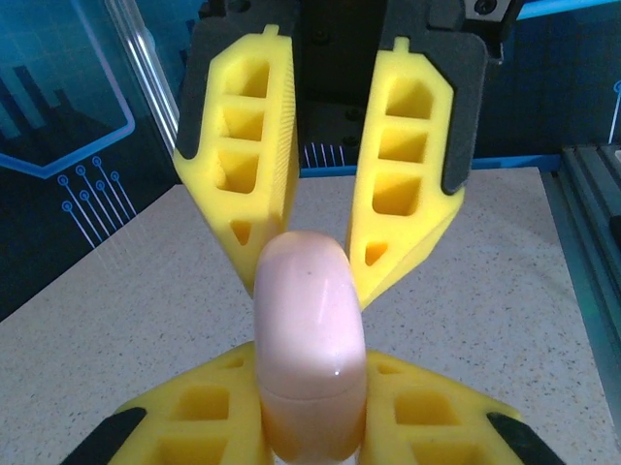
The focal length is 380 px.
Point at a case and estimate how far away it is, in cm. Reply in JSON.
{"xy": [310, 339], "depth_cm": 6.0}
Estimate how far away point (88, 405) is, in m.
0.370
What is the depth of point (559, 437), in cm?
25.6
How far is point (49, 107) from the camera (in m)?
0.598
